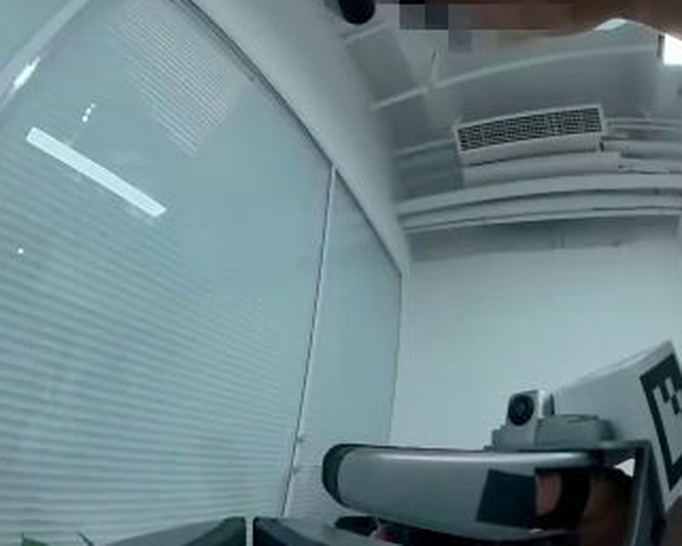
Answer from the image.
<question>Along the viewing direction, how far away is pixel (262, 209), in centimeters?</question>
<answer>101 centimeters</answer>
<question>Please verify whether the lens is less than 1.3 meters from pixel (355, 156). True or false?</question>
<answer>false</answer>
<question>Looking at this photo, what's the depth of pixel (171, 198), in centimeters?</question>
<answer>69 centimeters</answer>
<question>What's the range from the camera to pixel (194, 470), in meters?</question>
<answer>0.60 meters</answer>
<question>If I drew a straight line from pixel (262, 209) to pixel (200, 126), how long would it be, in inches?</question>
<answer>12 inches</answer>
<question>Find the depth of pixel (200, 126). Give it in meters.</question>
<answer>0.83 meters</answer>
